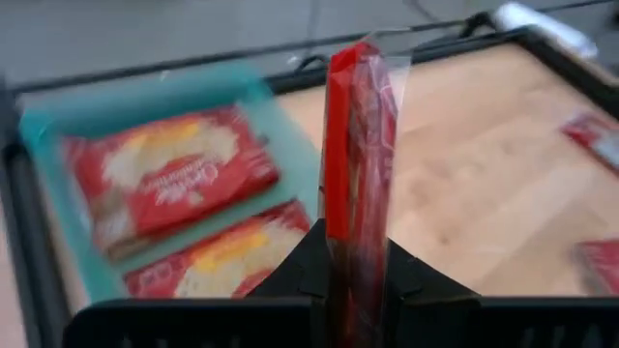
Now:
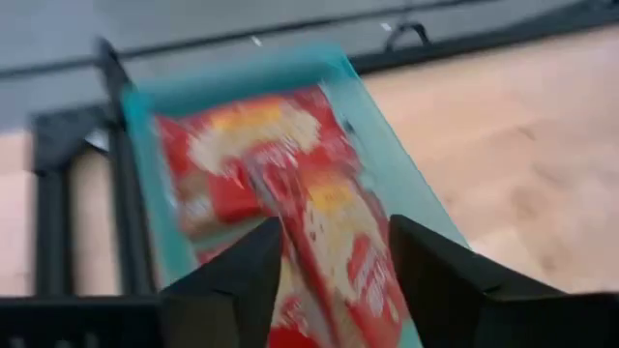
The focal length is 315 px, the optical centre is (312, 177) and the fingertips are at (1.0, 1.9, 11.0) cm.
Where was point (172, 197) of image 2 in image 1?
[86, 218]
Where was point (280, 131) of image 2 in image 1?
[199, 147]
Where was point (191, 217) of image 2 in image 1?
[109, 237]
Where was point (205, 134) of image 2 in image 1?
[121, 154]
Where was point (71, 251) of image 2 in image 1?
out of view
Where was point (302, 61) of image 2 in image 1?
[217, 82]
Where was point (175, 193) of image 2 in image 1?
[89, 214]
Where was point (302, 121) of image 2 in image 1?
[220, 136]
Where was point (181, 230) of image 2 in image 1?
[98, 251]
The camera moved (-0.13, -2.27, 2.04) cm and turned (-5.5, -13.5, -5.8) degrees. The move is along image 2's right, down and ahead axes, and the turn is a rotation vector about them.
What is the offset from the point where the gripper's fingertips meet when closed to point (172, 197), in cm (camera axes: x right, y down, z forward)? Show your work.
In image 1: (86, 218)
Lens distortion: small
Corrected for the turn = (86, 218) rotated by (5.5, 13.5, 5.8) degrees = (183, 168)
Shift in y = 168 - 197 = -29 px
Pixels from centre = 168 - 177 = -9 px
Depth = (focal length * move down - pixels from centre * move ahead) / shift = (315 * (-2.27) - (-9) * 2.04) / (-29) = (-715.05 - (-18.36)) / (-29) = -696.69 / (-29) = 24.0 cm
Right of the camera = (x - centre x) * depth / focal length = (172 - 312) * 24.0 / 315 = -10.7 cm
Down from the camera = (y - centre y) * depth / focal length = (197 - 177) * 24.0 / 315 = 1.5 cm
Offset = (right, down, depth) - fingertips = (-10.7, 1.5, 24.0) - (1.0, 1.9, 11.0) = (-11.7, -0.4, 13.0) cm
Between the fingers? no
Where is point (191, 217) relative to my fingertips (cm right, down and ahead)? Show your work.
In image 1: (109, 237)
Lens distortion: small
Corrected for the turn = (109, 237) rotated by (5.5, 13.5, 5.8) degrees = (200, 186)
Shift in y = 186 - 217 = -31 px
Pixels from centre = 186 - 177 = 9 px
Depth = (focal length * move down - pixels from centre * move ahead) / shift = (315 * (-2.27) - 9 * 2.04) / (-31) = (-715.05 - 18.36) / (-31) = -733.41 / (-31) = 23.7 cm
Right of the camera = (x - centre x) * depth / focal length = (191 - 312) * 23.7 / 315 = -9.1 cm
Down from the camera = (y - centre y) * depth / focal length = (217 - 177) * 23.7 / 315 = 3.0 cm
Offset = (right, down, depth) - fingertips = (-9.1, 3.0, 23.7) - (1.0, 1.9, 11.0) = (-10.1, 1.1, 12.7) cm
Between the fingers? no
